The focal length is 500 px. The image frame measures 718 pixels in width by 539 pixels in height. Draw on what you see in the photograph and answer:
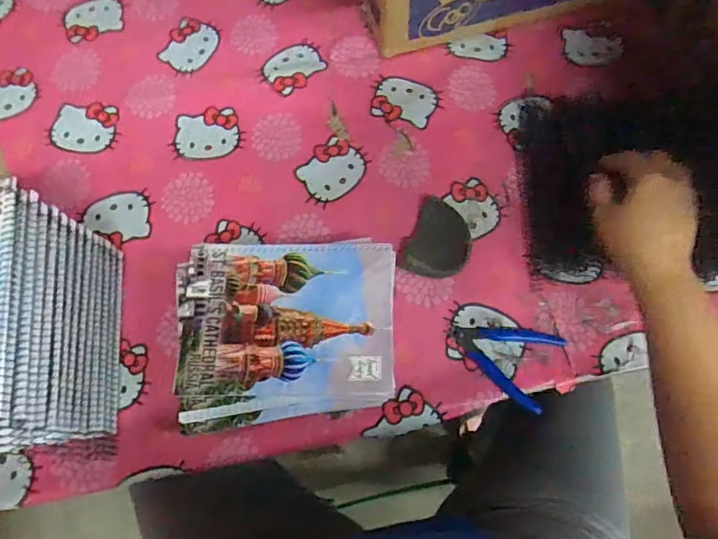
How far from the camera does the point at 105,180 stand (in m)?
0.630

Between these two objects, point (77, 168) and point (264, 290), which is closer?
point (264, 290)

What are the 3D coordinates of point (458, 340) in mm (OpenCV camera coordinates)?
(107, 76, 533)

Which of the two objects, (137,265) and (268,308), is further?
(137,265)

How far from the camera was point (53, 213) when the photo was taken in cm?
49.3

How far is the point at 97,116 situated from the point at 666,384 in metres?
0.694

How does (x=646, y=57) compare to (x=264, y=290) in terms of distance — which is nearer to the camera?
(x=264, y=290)

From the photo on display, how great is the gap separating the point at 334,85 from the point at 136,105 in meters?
0.251

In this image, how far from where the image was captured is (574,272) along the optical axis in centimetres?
53.5

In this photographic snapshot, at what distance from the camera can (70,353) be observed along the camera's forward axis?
1.579ft

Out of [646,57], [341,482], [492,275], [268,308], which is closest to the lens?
[268,308]

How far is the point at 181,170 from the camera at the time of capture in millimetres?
632

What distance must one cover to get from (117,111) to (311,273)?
0.366 metres

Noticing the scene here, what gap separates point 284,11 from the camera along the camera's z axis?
69.9cm

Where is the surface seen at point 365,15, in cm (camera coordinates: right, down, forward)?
(1.0, -34.1, 67.9)

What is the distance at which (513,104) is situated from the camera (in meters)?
0.619

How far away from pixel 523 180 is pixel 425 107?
0.152 m

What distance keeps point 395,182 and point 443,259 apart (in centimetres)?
11.6

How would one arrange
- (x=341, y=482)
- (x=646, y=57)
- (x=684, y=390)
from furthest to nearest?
(x=341, y=482), (x=646, y=57), (x=684, y=390)

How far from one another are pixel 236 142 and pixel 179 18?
0.211 meters

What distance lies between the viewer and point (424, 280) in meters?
0.552

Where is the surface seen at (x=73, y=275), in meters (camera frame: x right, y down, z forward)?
(-0.272, 0.006, 0.508)

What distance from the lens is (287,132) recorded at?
2.077 feet
